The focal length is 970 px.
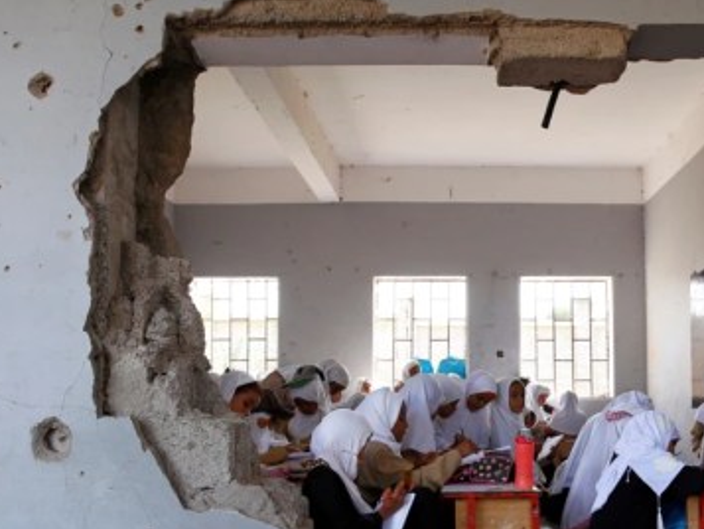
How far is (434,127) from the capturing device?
10.0 meters

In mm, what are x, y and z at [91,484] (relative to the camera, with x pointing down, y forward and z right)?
(725, 3281, -849)

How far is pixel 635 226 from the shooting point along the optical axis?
37.5 feet

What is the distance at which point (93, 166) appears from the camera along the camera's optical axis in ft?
11.3

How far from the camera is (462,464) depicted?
15.6 feet

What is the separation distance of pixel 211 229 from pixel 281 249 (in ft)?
2.84

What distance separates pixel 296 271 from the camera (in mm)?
11812

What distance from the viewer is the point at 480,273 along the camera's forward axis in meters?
11.5

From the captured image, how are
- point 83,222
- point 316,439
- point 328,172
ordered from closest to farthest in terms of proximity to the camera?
1. point 83,222
2. point 316,439
3. point 328,172

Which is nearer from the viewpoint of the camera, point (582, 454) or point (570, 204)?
point (582, 454)

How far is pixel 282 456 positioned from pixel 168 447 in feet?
8.63

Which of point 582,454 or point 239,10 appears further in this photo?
point 582,454

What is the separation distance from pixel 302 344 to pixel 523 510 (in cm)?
742

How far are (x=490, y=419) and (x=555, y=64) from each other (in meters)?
4.85

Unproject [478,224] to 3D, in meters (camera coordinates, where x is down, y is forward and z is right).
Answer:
(-0.49, 11.61, 1.52)

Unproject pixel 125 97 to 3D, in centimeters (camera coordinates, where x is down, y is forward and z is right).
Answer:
(-59, 355, -79)

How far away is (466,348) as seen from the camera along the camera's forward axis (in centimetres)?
1150

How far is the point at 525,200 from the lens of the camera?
38.0ft

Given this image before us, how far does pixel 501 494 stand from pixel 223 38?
2.29 m

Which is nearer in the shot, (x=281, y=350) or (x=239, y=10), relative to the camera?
(x=239, y=10)

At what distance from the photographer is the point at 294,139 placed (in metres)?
8.91

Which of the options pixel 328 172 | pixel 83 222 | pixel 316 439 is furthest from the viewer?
pixel 328 172

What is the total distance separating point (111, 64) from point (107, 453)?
1.31m
